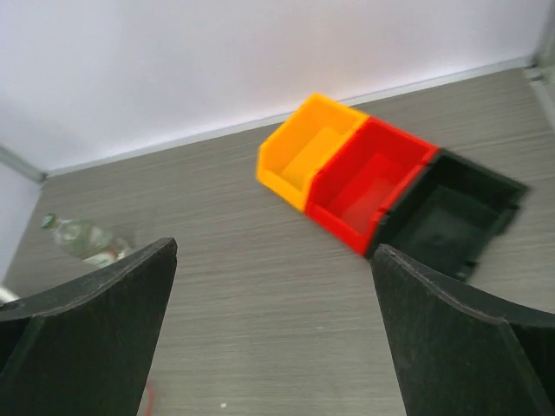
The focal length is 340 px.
Suppose you stand behind the camera facing the same way. Which shoulder, left or right, is the black bin at pixel column 460, row 204 closer to?
(1) left
(2) right
=> 2
To centre the black bin at pixel column 460, row 204 by extending the frame, which side should I extend, right or left?
(1) left
(2) right
=> 2
